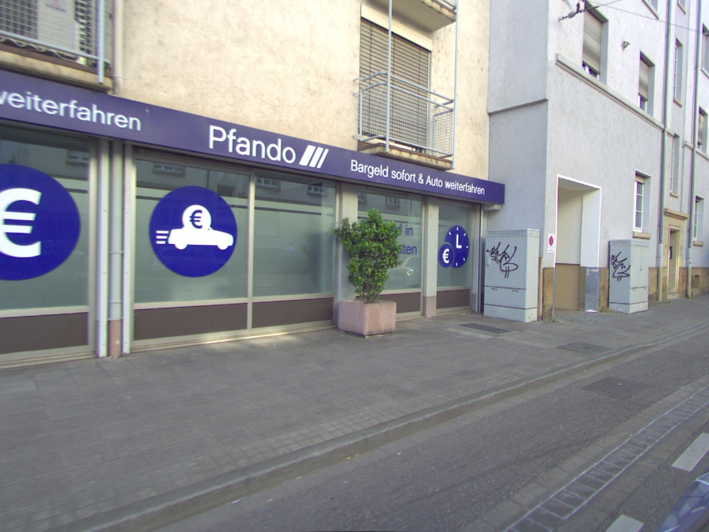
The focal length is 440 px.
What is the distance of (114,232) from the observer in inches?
203

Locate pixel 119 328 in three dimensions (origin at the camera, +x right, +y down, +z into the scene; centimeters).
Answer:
(-279, 72, 525)

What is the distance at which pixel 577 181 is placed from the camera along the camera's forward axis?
10593 mm

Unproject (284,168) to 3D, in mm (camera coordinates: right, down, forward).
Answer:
(-1064, -1423, 6690)

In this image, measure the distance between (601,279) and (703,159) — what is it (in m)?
10.6

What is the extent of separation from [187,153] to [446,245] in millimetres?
5729

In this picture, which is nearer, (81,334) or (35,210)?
(35,210)

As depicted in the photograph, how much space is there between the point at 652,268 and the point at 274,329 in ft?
35.2

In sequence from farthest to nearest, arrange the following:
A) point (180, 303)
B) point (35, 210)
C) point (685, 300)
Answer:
point (685, 300)
point (180, 303)
point (35, 210)

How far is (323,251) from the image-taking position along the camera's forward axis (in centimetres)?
762

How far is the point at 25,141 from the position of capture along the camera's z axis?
5534 millimetres

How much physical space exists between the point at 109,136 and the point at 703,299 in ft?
57.0

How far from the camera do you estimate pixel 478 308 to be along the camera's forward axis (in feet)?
33.3

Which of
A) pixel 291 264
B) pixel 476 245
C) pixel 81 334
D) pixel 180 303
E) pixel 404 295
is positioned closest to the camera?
pixel 81 334

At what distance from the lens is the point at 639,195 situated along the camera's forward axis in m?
13.4

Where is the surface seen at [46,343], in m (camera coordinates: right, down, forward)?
(-3.44, 0.84, 4.94)

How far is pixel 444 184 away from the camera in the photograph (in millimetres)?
8507

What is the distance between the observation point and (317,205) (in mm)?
7572

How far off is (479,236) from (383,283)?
311cm

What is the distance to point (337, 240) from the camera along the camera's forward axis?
7.54 m

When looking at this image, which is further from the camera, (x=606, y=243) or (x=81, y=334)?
(x=606, y=243)

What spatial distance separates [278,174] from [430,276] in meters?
3.66

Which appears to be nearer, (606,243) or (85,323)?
(85,323)
